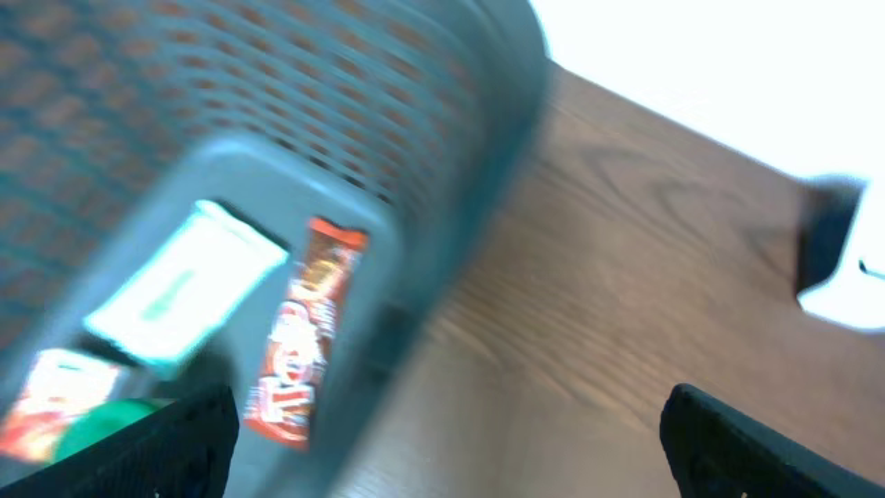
Give the coordinates of the green lid relative to where the fingertips meet when the gripper is closed, in meters, camera axes x forward, y right, z up.
(0.173, -0.205, -0.069)
Along the camera axes (x forward, y right, z up), how far is the red snack pack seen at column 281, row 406 from the camera in each direction? Give signed values in meters.
(0.338, -0.124, -0.118)
